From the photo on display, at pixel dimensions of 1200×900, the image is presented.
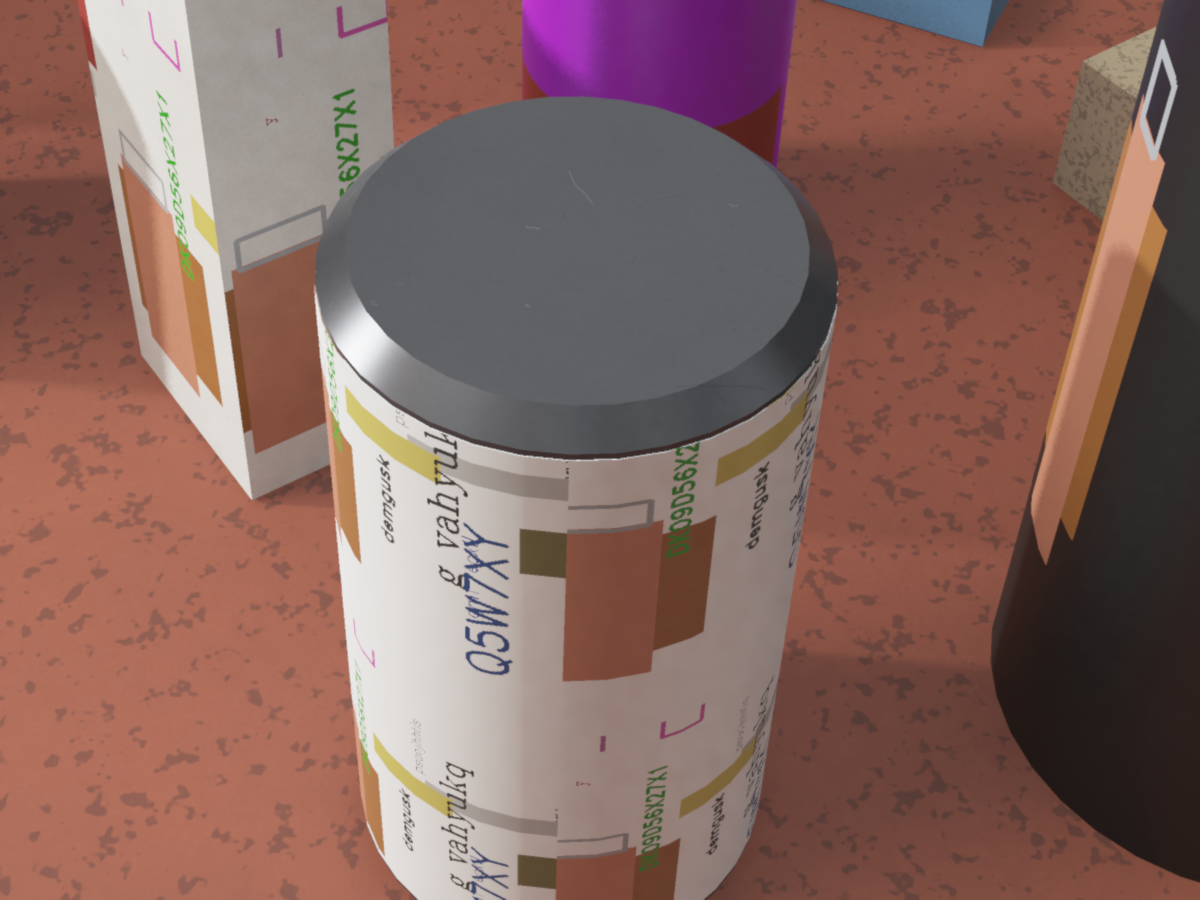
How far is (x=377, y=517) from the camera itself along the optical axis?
26.5cm

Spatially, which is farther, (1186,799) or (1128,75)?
(1128,75)

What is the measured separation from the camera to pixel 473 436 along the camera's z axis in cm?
24.1

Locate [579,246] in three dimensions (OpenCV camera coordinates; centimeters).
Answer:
(-0.3, -2.5, 25.9)

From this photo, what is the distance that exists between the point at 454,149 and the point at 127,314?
0.17 m

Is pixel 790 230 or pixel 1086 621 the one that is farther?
pixel 1086 621

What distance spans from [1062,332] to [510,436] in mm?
217

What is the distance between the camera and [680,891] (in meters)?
0.32

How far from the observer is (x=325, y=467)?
1.302ft

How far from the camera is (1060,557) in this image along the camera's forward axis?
12.85 inches

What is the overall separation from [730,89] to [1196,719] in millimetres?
149

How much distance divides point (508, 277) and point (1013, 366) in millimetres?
192

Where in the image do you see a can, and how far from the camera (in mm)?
[569,491], 245 mm

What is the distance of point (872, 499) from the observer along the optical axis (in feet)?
1.30

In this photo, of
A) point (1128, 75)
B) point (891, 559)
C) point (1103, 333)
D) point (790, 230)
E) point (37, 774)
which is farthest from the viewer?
point (1128, 75)

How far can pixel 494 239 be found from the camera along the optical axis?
0.26 m

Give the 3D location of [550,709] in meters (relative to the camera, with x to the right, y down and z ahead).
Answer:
(-0.007, 0.035, 0.277)

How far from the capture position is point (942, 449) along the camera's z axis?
1.330 ft
